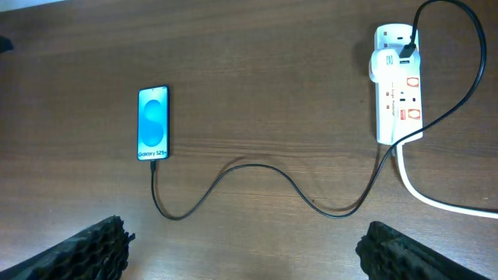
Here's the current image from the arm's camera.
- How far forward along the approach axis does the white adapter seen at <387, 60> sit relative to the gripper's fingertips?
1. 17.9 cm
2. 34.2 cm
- 2
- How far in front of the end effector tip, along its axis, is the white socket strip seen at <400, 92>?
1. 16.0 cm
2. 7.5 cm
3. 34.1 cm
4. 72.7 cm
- 3
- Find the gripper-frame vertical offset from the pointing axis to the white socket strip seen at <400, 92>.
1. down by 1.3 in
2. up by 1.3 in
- 1
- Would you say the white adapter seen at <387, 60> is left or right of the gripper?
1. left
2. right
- 2
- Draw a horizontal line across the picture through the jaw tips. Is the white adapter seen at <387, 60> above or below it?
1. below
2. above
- 2
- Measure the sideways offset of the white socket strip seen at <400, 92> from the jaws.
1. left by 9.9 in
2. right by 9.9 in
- 2
